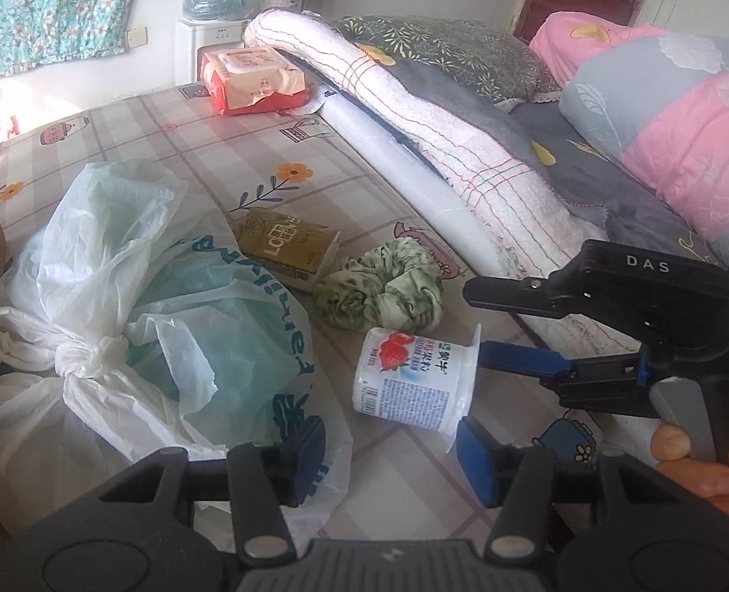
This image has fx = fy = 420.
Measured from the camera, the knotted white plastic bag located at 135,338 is 16 centimeters away.
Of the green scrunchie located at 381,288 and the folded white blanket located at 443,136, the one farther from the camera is the folded white blanket.
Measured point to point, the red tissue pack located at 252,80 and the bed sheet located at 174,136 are 11 centimeters apart.
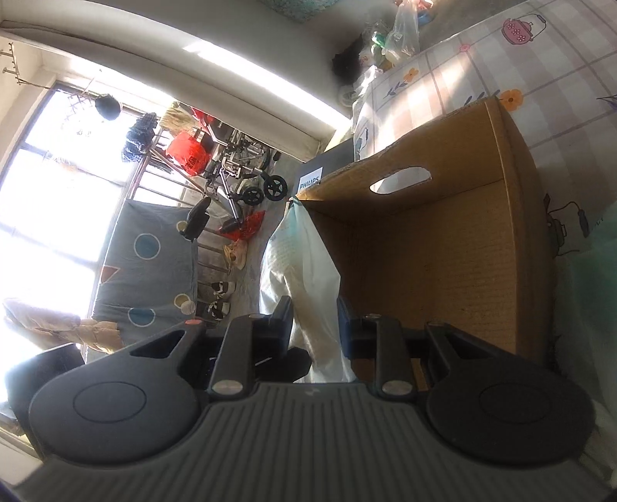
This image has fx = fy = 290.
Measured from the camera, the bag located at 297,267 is 14 centimeters away.
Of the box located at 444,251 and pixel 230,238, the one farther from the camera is pixel 230,238.
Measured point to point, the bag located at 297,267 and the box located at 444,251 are 25 centimeters apart.
